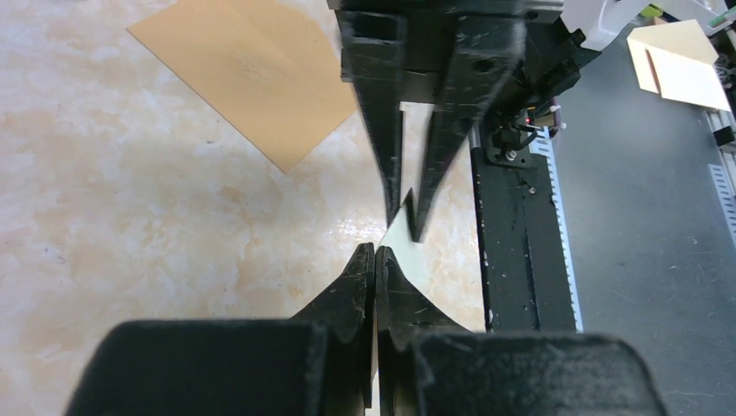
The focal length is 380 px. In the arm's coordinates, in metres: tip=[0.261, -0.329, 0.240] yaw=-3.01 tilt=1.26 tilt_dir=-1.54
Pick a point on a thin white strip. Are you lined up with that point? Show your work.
Thin white strip: at (540, 147)
Where the gripper would land if it went straight down: (306, 312)
Offset right in the image ≈ 0.309 m
Offset up in the image ≈ 0.230 m
Image right, in the arm's axes = (cos(yaw), sin(yaw)) = (cos(-3.01), sin(-3.01)) = (-0.991, -0.131)
Image up, in the arm's axes = (-sin(yaw), cos(yaw)) = (0.131, -0.991)
Move = offset right × image right + offset up × image up = 0.309 × (-0.991, -0.131) + 0.230 × (0.131, -0.991) = (-0.276, -0.268) m
Goal = tip + move = (0.261, -0.329) + (-0.276, -0.268) = (-0.015, -0.597) m
Distance to move = √((-0.276)² + (-0.268)²) = 0.385 m
Lined up (within 0.02 m)? 0.385 ≥ 0.02, so no
